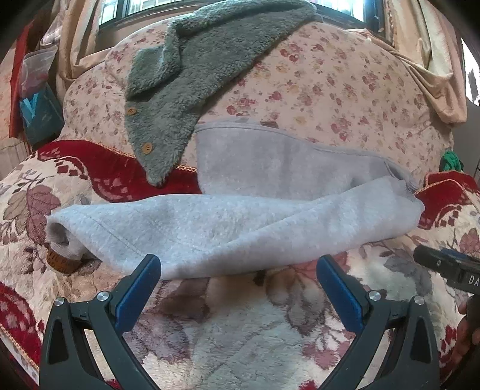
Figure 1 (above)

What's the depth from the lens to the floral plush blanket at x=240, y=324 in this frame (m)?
~0.154 metres
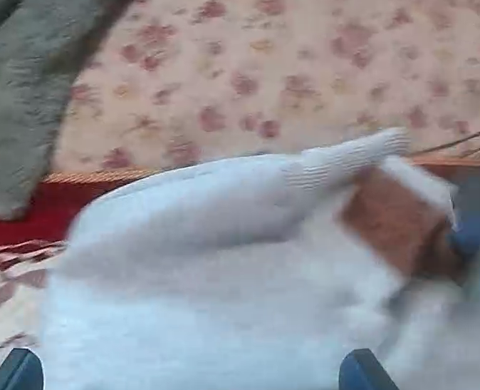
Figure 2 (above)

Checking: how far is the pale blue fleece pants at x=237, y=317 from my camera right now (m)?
~0.189 metres
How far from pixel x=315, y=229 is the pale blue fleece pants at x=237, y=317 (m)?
~0.061 metres
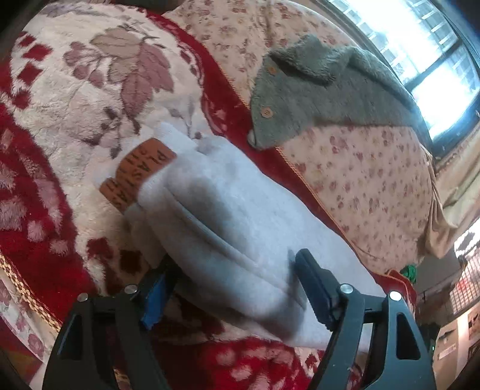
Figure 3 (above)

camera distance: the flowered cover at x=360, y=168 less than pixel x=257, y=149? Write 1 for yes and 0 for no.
0
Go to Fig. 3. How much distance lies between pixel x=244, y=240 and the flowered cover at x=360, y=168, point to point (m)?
~0.555 metres
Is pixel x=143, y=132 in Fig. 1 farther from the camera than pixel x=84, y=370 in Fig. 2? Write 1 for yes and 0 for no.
1
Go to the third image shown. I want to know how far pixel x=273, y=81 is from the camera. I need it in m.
~0.386 metres
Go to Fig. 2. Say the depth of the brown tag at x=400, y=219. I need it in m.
~0.204 metres
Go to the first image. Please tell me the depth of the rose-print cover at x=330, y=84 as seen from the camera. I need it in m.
~0.368 metres
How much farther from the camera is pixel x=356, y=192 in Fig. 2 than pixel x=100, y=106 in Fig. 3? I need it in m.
0.090 metres
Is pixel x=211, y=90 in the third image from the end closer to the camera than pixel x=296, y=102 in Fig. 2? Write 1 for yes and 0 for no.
1
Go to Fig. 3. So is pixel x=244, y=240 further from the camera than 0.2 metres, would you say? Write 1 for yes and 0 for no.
0
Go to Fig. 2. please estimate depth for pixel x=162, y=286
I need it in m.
~0.209 metres
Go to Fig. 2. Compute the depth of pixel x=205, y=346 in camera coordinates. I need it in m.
~0.174 metres
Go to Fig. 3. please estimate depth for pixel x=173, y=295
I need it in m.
~0.125 metres
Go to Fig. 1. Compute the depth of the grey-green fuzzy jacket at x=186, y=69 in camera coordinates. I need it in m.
~0.342 metres
